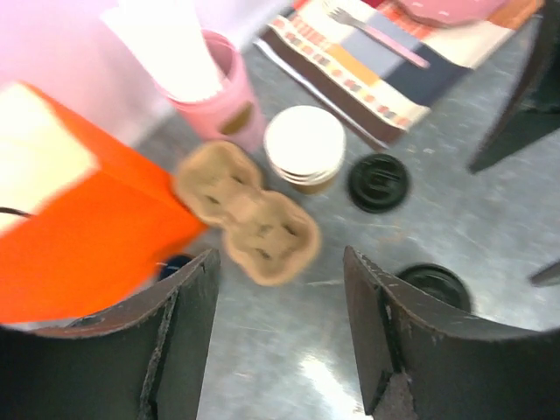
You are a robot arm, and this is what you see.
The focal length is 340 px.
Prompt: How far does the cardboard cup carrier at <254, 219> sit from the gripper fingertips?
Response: 30 cm, roughly.

